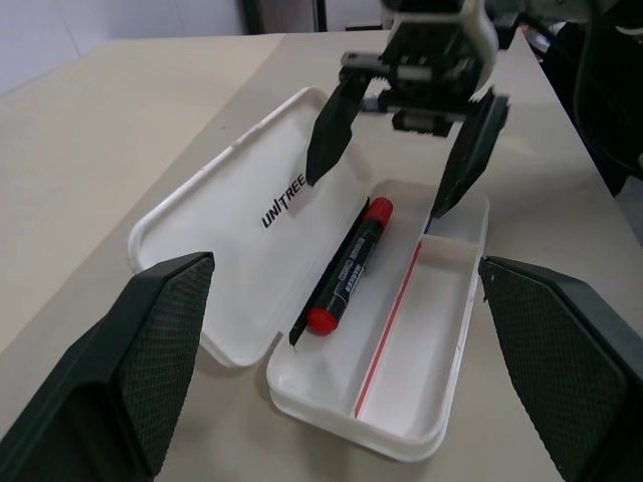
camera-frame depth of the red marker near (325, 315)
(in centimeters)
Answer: 22.3 cm.
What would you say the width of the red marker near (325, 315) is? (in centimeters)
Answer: 1.6 cm.
